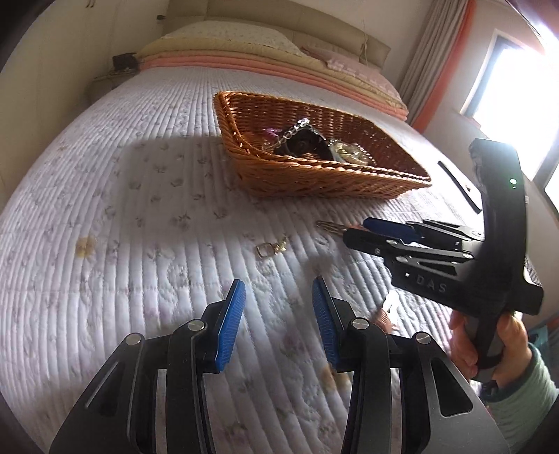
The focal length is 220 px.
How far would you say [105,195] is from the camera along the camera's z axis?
0.156 metres

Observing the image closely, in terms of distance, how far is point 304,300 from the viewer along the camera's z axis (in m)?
0.151

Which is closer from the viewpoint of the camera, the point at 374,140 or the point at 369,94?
the point at 374,140

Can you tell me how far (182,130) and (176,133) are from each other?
0.015m

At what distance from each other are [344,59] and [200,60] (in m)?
0.858

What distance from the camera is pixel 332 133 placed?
33.0cm

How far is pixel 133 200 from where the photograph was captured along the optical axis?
0.534 ft

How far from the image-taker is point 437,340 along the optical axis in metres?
0.153

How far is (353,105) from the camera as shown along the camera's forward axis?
2.860ft

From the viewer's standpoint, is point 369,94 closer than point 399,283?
No

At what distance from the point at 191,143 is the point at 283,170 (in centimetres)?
16.5

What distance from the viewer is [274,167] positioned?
0.148 metres

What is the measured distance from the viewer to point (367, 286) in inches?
6.94

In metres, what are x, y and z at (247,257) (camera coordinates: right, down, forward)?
(-0.024, 0.020, 0.162)

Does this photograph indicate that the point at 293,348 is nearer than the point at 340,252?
Yes

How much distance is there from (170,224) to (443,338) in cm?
28.7

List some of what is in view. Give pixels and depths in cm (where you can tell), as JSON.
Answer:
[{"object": "bright window", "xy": [517, 70]}, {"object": "brown wicker basket", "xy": [314, 175], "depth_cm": 16.7}, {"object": "small gold clasp", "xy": [271, 249], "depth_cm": 17.5}, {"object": "black strip", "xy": [458, 185], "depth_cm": 58.7}]

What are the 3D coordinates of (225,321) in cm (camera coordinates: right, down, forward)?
(-2.4, 3.9, 8.7)
